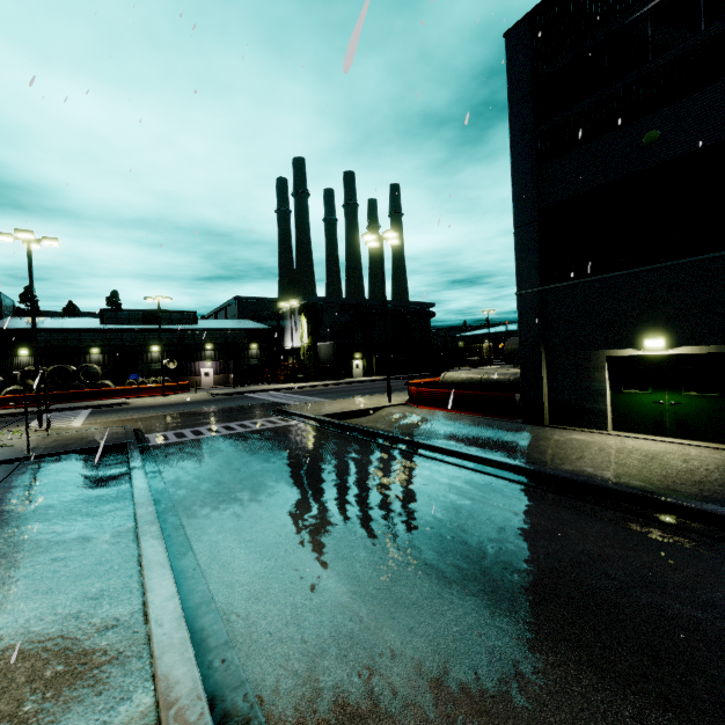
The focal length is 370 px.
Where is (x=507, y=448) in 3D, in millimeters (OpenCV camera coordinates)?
(4758, 2851, 12151)

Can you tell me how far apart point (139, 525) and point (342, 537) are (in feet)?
11.8

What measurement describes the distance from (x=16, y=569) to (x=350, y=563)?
505 centimetres

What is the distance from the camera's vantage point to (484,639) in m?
3.90

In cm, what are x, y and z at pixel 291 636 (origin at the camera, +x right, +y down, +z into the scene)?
(-79, 303, 408)

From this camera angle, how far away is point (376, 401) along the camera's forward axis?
75.7 ft

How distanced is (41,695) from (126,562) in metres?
2.48

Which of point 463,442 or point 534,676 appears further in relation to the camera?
point 463,442

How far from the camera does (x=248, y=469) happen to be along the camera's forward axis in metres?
10.6

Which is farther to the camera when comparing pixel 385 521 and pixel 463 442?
pixel 463 442

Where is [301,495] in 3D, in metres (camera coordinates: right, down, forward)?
(-1.38, 3.02, 8.37)

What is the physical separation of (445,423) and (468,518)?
30.1 feet

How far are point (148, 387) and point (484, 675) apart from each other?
40.3 metres

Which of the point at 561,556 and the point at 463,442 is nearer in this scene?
the point at 561,556

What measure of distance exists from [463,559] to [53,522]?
7963 millimetres

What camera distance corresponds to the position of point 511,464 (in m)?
8.95

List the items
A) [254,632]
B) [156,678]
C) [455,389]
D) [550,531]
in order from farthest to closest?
[455,389] > [550,531] > [254,632] > [156,678]

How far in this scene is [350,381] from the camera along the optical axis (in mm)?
43959

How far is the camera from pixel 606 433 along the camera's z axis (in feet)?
39.5

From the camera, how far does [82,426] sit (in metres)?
19.7

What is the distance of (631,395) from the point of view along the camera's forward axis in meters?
11.7

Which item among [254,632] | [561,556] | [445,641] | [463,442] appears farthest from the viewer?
[463,442]

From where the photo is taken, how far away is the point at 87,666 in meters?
4.06
